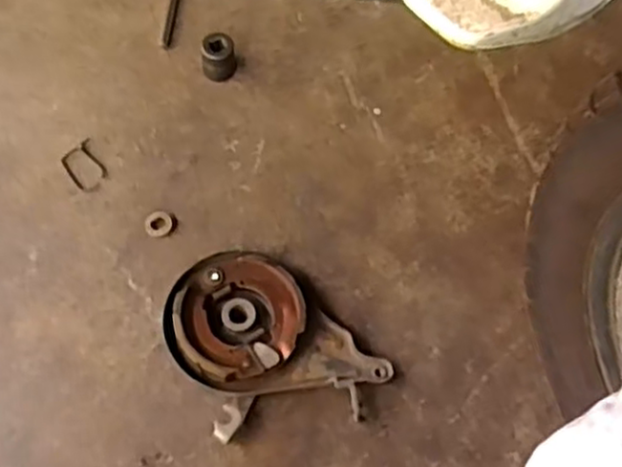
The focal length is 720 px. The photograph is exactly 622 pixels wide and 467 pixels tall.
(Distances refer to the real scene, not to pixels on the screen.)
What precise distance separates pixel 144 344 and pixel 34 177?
19.3 centimetres

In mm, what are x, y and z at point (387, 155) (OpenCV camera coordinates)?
(74, -76, 701)

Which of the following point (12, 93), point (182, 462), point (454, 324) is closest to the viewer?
point (182, 462)

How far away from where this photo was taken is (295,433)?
0.577m

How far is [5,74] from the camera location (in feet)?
2.323

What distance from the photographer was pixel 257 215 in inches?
26.04

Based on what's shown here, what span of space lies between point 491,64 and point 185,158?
33.4cm

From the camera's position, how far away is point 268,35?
0.754 m

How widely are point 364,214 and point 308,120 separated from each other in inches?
4.53

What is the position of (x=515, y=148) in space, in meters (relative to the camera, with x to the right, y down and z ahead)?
(0.201, -0.083, 0.714)

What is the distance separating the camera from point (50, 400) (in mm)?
572

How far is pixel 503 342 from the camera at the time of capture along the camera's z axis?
0.624 m

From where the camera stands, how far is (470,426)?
594 millimetres

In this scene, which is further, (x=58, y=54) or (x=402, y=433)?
(x=58, y=54)

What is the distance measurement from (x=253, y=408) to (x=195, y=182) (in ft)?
0.716

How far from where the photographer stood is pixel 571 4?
391 millimetres

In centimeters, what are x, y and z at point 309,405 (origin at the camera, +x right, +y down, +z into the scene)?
(-0.2, 13.9, 58.5)

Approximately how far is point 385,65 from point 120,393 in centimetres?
41.4

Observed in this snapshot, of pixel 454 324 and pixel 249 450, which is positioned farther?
pixel 454 324

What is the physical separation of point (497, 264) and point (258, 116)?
26.7 cm

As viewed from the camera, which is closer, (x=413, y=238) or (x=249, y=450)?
(x=249, y=450)

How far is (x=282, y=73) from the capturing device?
73.5 centimetres

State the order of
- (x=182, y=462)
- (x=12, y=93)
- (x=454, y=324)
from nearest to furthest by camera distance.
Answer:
(x=182, y=462) < (x=454, y=324) < (x=12, y=93)
